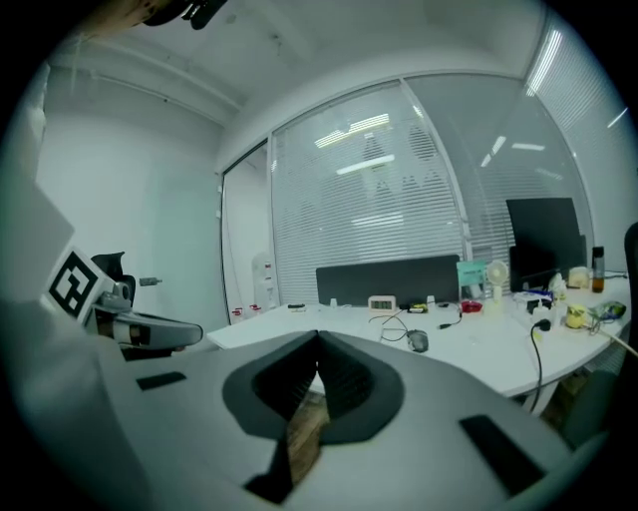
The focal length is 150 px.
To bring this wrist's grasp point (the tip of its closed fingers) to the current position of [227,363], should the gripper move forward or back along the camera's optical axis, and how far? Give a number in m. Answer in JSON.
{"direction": "back", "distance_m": 0.052}

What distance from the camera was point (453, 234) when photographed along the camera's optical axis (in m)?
0.64

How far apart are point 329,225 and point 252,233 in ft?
5.96

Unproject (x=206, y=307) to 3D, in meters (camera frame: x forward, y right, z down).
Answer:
(1.403, -1.269, 0.573)

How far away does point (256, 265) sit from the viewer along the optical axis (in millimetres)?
2262

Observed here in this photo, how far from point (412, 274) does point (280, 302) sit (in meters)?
0.93

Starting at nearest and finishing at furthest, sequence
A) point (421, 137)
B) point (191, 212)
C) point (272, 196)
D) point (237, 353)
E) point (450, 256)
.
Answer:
point (237, 353)
point (450, 256)
point (421, 137)
point (272, 196)
point (191, 212)

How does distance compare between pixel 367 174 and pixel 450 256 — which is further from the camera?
pixel 367 174

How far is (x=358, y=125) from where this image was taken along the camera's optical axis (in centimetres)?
88.7

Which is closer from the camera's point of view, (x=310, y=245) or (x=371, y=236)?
(x=371, y=236)

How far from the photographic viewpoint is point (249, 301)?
83.37 inches

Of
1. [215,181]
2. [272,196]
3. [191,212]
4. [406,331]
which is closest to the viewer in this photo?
[406,331]

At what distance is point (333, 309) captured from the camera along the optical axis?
84.7cm

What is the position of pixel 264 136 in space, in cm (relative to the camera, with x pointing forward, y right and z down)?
(126.7, -57.8, -125.5)

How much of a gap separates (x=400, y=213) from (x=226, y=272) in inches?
77.41

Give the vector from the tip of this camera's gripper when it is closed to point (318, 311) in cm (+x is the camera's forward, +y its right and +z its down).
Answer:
(73.7, -0.3, 26.8)

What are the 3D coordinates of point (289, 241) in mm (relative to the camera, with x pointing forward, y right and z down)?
(1119, -232, -118)

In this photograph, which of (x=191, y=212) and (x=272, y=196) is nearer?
(x=272, y=196)

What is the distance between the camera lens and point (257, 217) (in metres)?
2.46

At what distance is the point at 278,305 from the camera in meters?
1.13

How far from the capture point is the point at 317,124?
104.5 centimetres

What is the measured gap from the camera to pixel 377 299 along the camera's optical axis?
72.7 cm

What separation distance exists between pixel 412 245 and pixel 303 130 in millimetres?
1299

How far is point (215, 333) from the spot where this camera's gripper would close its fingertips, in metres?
0.75

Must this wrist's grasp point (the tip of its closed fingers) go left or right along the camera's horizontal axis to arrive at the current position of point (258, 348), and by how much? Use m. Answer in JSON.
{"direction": "left", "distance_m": 0.029}

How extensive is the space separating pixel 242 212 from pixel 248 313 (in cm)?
159.1

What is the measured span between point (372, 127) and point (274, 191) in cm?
91.8
